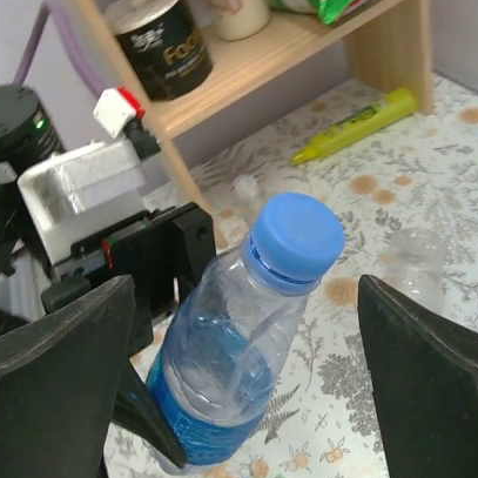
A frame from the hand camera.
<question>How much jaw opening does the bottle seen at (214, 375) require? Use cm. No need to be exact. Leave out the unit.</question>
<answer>5</answer>
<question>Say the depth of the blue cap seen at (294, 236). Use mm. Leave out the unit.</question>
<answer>157</answer>
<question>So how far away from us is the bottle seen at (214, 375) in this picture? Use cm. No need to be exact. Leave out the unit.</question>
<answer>20</answer>
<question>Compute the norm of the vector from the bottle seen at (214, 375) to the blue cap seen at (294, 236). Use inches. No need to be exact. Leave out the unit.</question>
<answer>3</answer>
